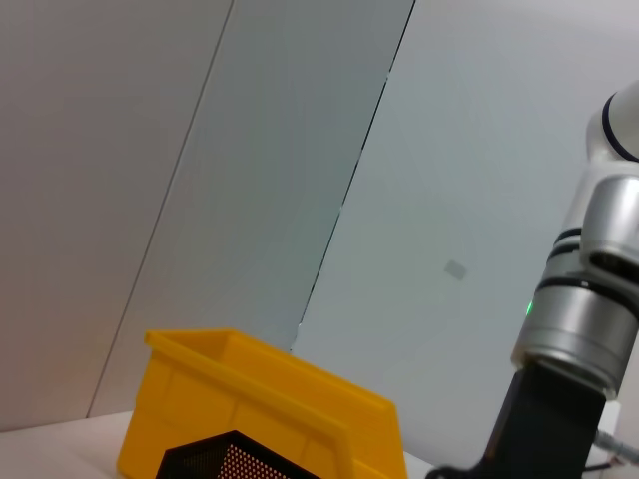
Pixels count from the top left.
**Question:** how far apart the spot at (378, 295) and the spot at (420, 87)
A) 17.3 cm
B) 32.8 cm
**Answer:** B

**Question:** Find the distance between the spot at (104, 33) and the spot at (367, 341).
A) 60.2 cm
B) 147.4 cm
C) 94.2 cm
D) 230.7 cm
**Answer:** A

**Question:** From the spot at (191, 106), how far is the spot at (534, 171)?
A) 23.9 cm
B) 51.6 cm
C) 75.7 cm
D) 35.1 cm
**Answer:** B

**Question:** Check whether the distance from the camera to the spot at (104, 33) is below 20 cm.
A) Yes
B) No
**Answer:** B

